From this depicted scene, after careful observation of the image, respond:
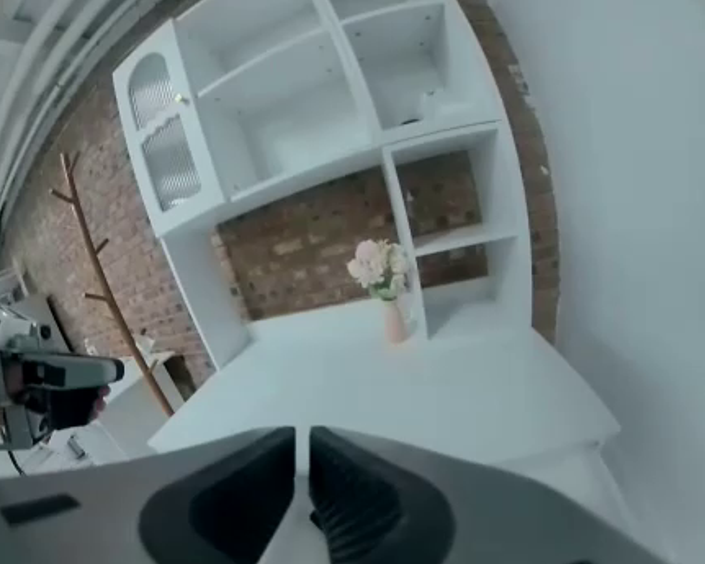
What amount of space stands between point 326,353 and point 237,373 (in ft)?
0.994

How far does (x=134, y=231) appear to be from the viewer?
3.178 feet

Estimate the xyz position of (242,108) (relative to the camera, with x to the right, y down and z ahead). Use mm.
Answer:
(-325, -571, 663)

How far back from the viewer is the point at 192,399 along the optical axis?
60.0 centimetres

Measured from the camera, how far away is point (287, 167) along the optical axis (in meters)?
0.769

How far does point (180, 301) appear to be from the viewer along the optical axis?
3.446 feet

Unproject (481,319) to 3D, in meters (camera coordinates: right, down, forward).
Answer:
(0.383, 0.104, 0.708)

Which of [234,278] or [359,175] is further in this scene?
[234,278]

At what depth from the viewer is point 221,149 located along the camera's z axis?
1.939ft

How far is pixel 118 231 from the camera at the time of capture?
0.977 meters

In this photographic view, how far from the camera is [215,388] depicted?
2.126ft

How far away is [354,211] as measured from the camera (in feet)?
2.875

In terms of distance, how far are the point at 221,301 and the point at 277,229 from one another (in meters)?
0.355

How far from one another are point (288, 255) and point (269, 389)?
52.4cm

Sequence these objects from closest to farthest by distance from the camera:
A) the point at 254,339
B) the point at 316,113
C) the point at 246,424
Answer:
the point at 246,424, the point at 316,113, the point at 254,339

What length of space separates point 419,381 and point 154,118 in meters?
1.011

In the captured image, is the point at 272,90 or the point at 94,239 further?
the point at 94,239

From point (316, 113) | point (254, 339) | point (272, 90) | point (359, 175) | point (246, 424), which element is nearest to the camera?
point (246, 424)

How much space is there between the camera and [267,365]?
0.730 m

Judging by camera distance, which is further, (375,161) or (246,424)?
(375,161)

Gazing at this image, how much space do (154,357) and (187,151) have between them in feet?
3.885

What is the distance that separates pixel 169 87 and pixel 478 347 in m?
1.102

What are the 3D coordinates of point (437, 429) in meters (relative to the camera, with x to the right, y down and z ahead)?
(0.162, 0.258, 0.401)
